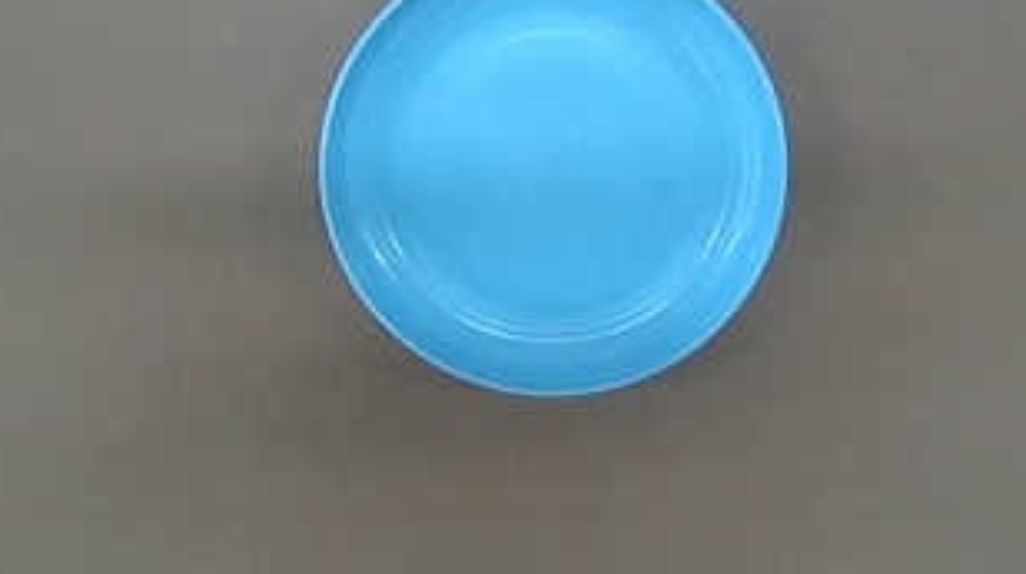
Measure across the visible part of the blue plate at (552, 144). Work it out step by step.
Physical span ~ 19.5 cm
Edge pixels: (320, 167), (785, 167)
Apparent span = 785 - 320 = 465 px
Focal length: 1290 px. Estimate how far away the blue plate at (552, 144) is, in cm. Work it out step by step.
Depth = focal length * physical span / apparent span = 1290 * 19.5 / 465 = 54.1 cm
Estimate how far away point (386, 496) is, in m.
0.60
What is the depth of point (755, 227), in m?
0.55
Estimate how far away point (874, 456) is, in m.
0.59
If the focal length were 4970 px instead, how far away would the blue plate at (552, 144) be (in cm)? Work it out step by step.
Depth = focal length * physical span / apparent span = 4970 * 19.5 / 465 = 208.4 cm
